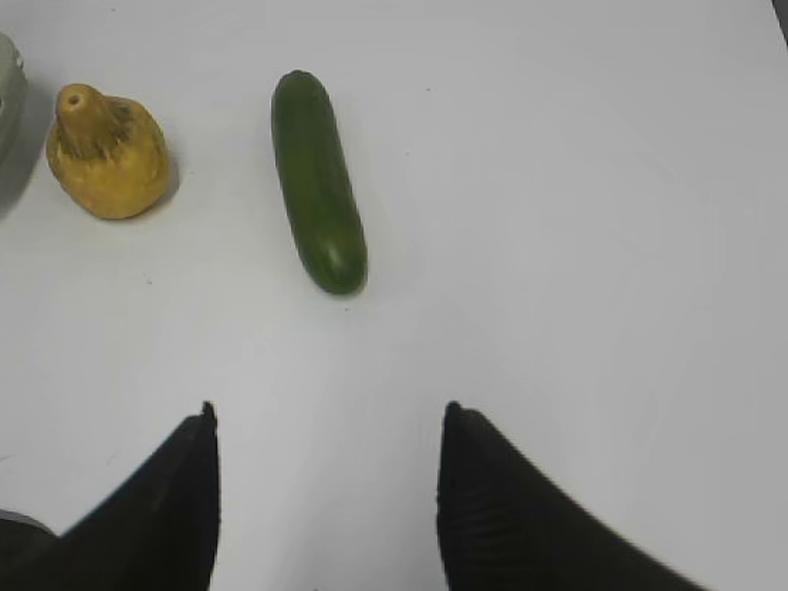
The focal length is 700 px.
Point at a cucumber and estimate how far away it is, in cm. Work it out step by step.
Location: (325, 223)
Edge pixels: (283, 192), (346, 176)
Apparent size = sqrt((346 - 283)^2 + (192 - 176)^2) = 65 px
Real size: about 3.9 cm
Distance = focal length * real size / apparent size = 700 * 3.9 / 65 = 42.0 cm
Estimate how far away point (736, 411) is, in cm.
37.8
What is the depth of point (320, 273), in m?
0.387
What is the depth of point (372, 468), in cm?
35.0
